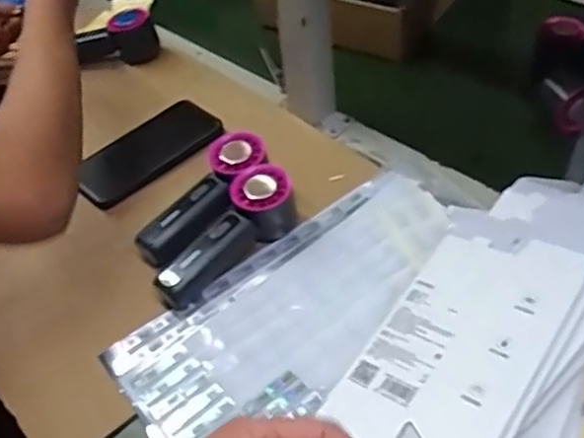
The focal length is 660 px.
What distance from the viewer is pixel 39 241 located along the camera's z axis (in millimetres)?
604

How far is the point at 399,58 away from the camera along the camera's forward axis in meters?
0.87

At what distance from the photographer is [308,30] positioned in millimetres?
687

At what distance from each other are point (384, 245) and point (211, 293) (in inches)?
6.55

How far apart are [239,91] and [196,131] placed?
150 millimetres

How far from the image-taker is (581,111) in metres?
0.74

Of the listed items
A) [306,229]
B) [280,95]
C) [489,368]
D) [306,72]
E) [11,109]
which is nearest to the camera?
[489,368]

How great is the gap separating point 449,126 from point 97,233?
460mm

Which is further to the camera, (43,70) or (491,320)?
(43,70)

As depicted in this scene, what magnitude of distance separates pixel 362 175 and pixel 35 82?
322mm

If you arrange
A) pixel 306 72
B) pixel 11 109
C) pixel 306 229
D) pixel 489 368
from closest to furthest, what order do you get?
pixel 489 368
pixel 11 109
pixel 306 229
pixel 306 72

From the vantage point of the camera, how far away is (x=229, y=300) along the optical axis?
598 millimetres

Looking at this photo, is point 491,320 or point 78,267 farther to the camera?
point 78,267

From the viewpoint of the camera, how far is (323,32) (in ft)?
2.29

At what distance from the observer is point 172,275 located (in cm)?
59.2

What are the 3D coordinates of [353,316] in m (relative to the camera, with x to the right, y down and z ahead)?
(0.053, 0.083, 0.565)

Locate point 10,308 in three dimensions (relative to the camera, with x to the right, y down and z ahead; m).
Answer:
(-0.250, 0.080, 0.607)

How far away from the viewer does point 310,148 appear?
29.26 inches

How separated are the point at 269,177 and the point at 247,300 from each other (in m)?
0.12

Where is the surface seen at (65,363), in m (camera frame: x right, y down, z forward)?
(-0.206, 0.132, 0.619)

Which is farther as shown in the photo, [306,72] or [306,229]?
[306,72]

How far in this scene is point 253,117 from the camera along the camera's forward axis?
2.752 feet

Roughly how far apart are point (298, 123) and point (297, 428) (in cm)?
48.6
